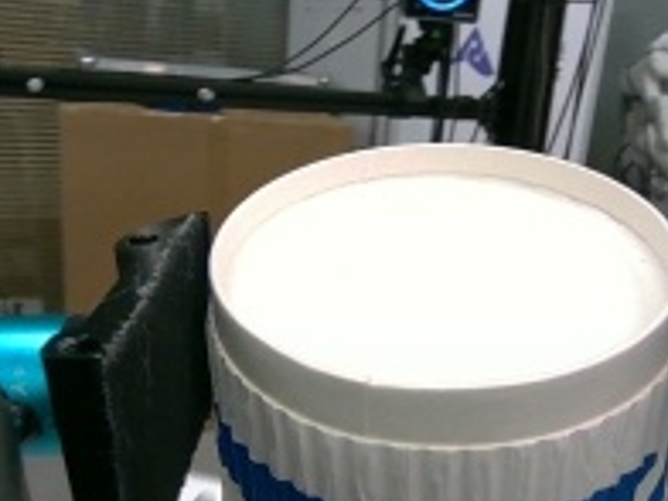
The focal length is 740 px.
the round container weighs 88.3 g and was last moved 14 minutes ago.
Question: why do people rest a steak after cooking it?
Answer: resting helps the meat hold onto its juices when you cut it.

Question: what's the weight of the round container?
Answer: it weighs 88.3 g.

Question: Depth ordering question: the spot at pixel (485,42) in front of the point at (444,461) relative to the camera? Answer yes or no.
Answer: No.

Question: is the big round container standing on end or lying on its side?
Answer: it's standing on end, with a flat round face pointing up.

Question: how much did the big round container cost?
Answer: can't tell from the photo

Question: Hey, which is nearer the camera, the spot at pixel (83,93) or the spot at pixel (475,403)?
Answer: spot at pixel (475,403)

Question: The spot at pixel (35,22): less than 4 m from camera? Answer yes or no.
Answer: Yes.

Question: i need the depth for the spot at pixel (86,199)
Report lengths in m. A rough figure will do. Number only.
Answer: 1.8

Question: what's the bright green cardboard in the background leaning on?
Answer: the cardboard back there isn't green, it's plain brown.

